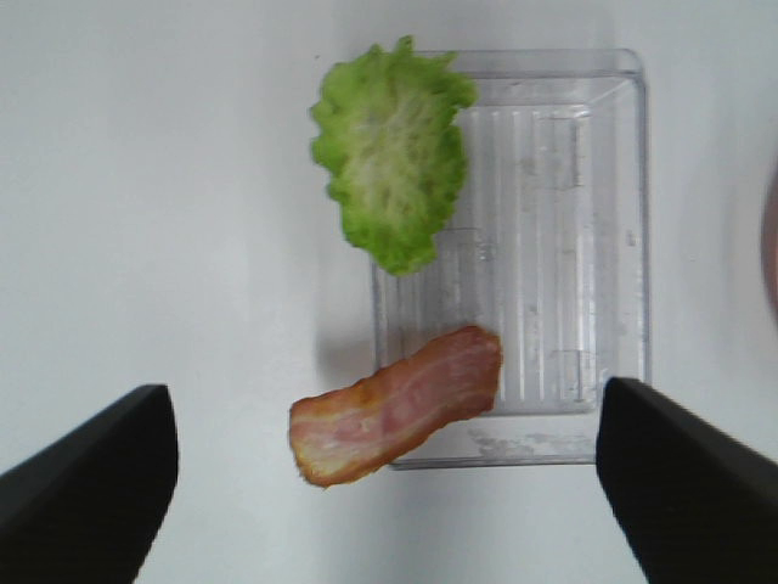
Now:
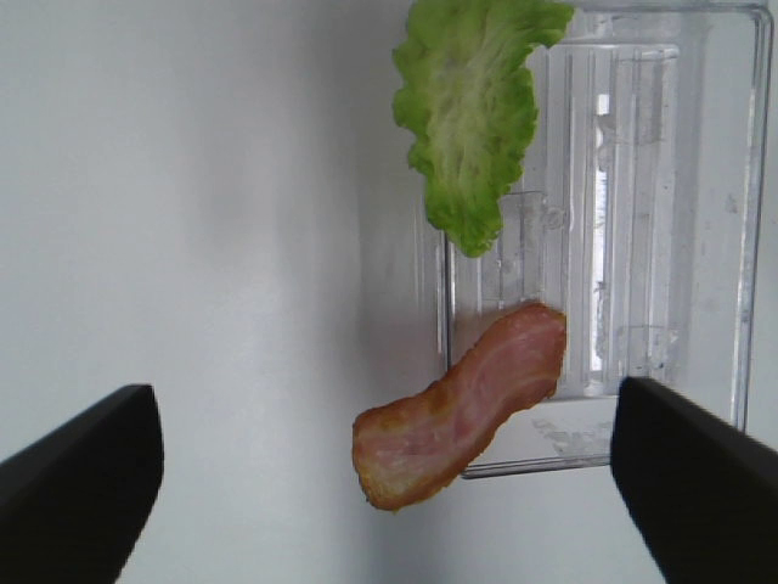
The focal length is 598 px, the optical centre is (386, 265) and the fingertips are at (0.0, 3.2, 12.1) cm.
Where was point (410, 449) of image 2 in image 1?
[339, 435]
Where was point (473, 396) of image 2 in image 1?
[404, 398]
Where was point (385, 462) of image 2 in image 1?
[317, 445]
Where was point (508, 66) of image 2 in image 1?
[437, 123]
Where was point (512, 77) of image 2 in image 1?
[444, 132]
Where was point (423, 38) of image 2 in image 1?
[335, 99]
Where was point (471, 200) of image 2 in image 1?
[402, 231]
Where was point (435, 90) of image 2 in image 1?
[356, 139]
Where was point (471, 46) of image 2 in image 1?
[387, 106]
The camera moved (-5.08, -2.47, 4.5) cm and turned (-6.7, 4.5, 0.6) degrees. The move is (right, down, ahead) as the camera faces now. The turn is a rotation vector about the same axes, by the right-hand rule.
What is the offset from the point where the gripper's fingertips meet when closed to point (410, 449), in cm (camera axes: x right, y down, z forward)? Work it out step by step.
In image 1: (339, 435)
Lens distortion: small
Corrected for the turn = (339, 435) rotated by (6.7, -4.5, -0.6) degrees = (295, 363)
Parallax in x = 295 - 410 = -115 px
Pixels from centre = 295 - 386 = -91 px
Depth = (focal length * move right - pixels from centre * move ahead) / parallax = (598 * (-5.08) - (-91) * 4.5) / (-115) = (-3037.84 - (-409.5)) / (-115) = -2628.34 / (-115) = 22.9 cm
Right of the camera = (x - centre x) * depth / focal length = (410 - 386) * 22.9 / 598 = 0.9 cm
Down from the camera = (y - centre y) * depth / focal length = (449 - 265) * 22.9 / 598 = 7.0 cm
Offset = (right, down, depth) - fingertips = (0.9, 7.0, 22.9) - (0.0, 3.2, 12.1) = (0.9, 3.8, 10.8) cm
Between the fingers? no
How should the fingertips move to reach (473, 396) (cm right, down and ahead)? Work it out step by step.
In image 1: (404, 398)
Lens distortion: small
Corrected for the turn = (404, 398) rotated by (6.7, -4.5, -0.6) degrees = (358, 326)
Parallax in x = 358 - 473 = -115 px
Pixels from centre = 358 - 386 = -28 px
Depth = (focal length * move right - pixels from centre * move ahead) / parallax = (598 * (-5.08) - (-28) * 4.5) / (-115) = (-3037.84 - (-126)) / (-115) = -2911.84 / (-115) = 25.3 cm
Right of the camera = (x - centre x) * depth / focal length = (473 - 386) * 25.3 / 598 = 3.7 cm
Down from the camera = (y - centre y) * depth / focal length = (396 - 265) * 25.3 / 598 = 5.5 cm
Offset = (right, down, depth) - fingertips = (3.7, 5.5, 25.3) - (0.0, 3.2, 12.1) = (3.7, 2.3, 13.2) cm
Between the fingers? no
